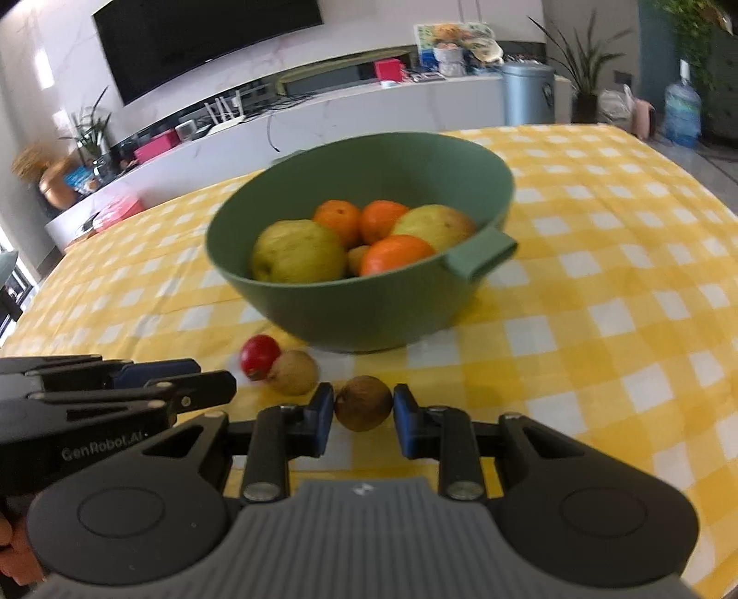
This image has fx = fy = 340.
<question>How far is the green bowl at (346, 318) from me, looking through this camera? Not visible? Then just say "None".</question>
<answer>15.8 centimetres.</answer>
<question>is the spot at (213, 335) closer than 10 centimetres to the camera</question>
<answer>No.</answer>
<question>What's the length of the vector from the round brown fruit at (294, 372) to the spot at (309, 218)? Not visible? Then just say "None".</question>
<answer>14.8 centimetres.</answer>
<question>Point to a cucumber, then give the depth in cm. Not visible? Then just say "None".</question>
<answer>None</answer>
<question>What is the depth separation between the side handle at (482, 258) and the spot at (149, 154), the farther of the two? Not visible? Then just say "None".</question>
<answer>145.9 centimetres.</answer>
